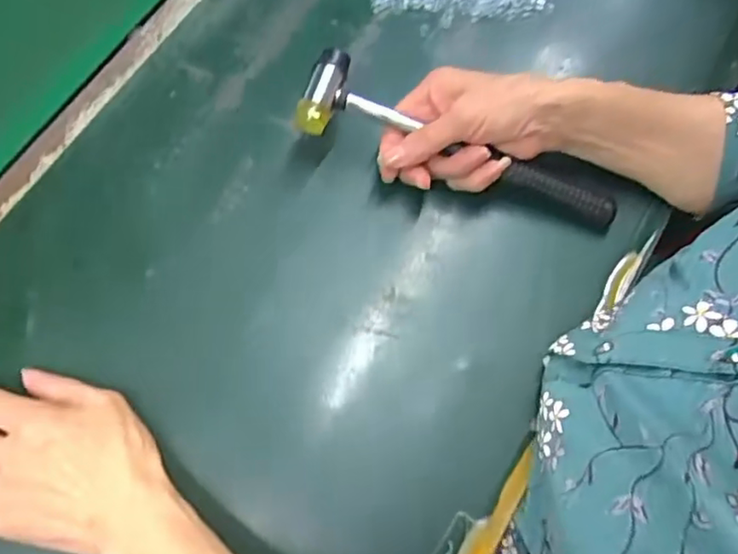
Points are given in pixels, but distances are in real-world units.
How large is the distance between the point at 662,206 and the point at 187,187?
0.348 m

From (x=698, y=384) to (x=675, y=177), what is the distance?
0.206 m

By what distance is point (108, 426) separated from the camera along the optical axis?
1.207 feet

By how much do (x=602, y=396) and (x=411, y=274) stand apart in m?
0.173

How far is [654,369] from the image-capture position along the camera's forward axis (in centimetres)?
31.5

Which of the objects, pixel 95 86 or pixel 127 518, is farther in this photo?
pixel 95 86

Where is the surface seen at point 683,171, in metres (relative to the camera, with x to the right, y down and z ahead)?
(0.225, -0.075, 0.440)

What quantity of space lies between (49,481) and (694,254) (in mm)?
392

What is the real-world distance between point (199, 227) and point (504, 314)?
23.5 centimetres

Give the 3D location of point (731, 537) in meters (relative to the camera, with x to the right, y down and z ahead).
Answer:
(0.139, 0.100, 0.235)

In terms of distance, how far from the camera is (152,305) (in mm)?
430

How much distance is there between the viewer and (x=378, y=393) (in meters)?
0.462

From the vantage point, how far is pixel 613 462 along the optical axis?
0.304 metres

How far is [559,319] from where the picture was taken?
0.460 meters

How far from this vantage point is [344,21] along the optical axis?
51.5cm

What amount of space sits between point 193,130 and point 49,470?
10.23 inches

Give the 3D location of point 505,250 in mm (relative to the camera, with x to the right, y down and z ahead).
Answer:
(102, -20, 458)

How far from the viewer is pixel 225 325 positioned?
0.448m

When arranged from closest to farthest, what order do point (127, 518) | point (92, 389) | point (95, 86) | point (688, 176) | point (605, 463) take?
point (605, 463), point (127, 518), point (92, 389), point (688, 176), point (95, 86)

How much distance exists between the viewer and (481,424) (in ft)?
1.494

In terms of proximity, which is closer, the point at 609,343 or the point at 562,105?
the point at 609,343

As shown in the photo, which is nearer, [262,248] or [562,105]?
[562,105]

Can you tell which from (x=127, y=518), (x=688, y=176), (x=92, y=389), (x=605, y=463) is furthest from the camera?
(x=688, y=176)
